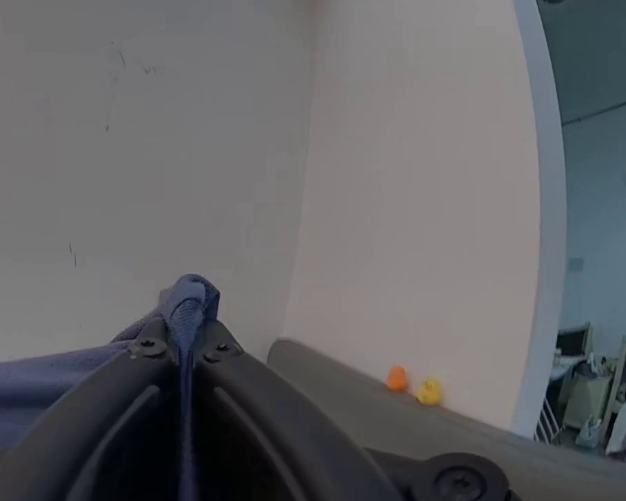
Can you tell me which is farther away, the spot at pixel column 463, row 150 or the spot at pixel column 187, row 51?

The spot at pixel column 187, row 51

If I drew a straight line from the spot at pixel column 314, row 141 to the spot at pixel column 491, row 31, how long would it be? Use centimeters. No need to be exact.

74 centimetres

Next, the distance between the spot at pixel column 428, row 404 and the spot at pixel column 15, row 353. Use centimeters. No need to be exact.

105 centimetres

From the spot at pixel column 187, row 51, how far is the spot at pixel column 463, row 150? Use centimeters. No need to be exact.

93 centimetres

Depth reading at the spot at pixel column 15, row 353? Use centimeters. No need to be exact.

88 centimetres

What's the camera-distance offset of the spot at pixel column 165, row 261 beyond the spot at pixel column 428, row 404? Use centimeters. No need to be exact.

39 centimetres

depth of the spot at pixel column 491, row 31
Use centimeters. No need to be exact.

68 centimetres

